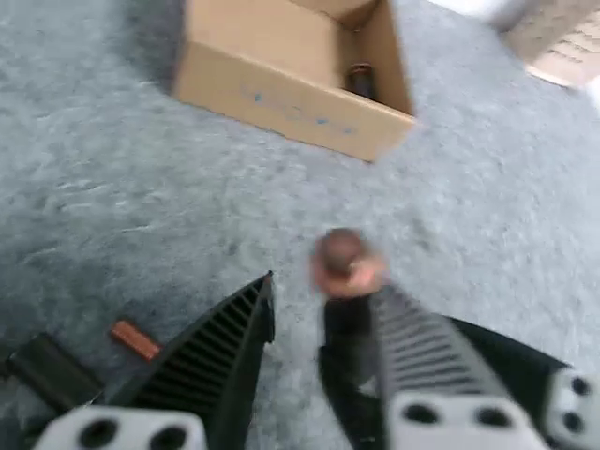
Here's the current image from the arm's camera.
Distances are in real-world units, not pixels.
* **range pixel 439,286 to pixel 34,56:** 11.2 inches.
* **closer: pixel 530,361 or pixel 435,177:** Pixel 530,361.
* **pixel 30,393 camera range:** 6.5 inches.
